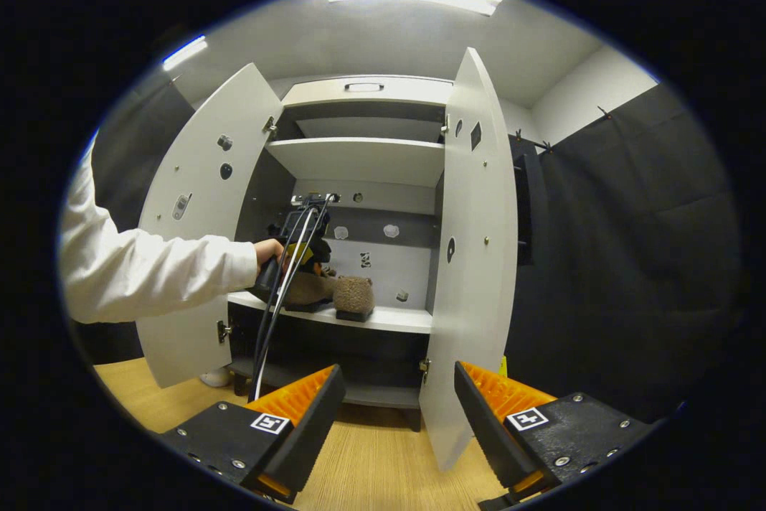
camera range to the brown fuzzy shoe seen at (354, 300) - 42.1 centimetres
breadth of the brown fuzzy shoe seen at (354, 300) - 7.8 centimetres
